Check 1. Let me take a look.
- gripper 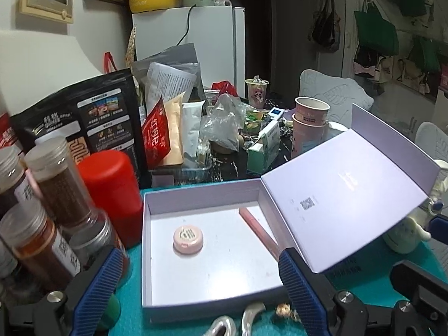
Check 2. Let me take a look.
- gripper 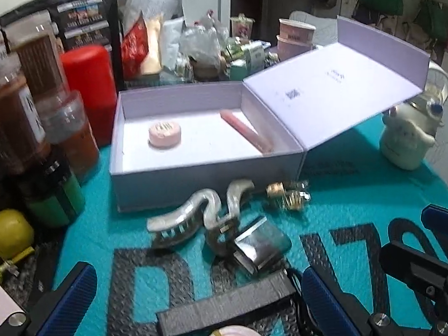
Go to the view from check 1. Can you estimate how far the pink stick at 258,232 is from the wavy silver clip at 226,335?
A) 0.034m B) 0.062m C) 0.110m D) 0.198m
D)
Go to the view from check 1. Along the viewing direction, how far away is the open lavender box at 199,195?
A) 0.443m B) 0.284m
A)
